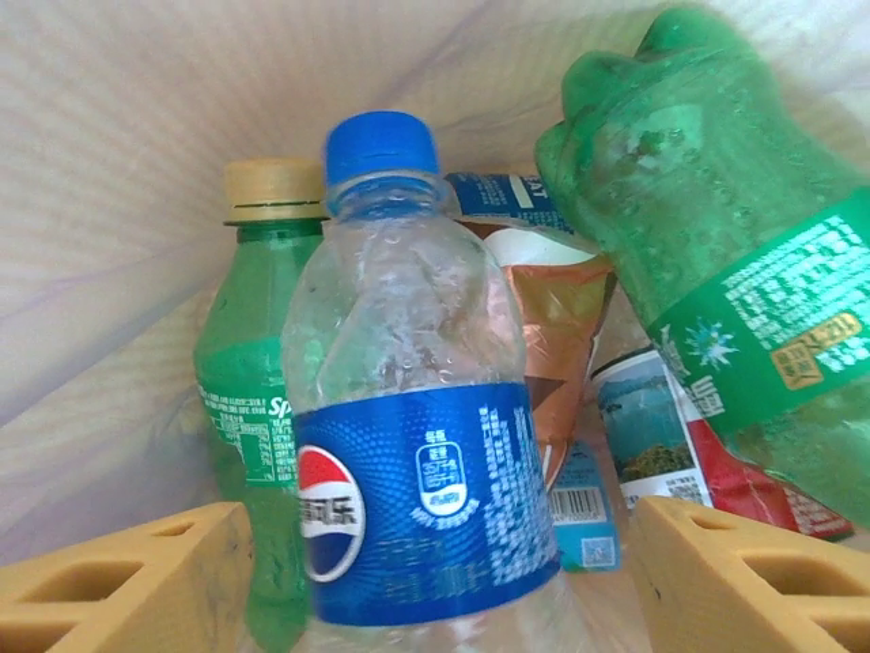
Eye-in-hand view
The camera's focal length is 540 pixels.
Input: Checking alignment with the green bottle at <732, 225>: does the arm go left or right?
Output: Right.
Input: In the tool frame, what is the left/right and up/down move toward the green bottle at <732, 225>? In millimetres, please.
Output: The gripper should go 65 mm to the right and 41 mm up.
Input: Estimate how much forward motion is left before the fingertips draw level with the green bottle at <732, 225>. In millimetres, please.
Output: The green bottle at <732, 225> is 48 mm ahead.
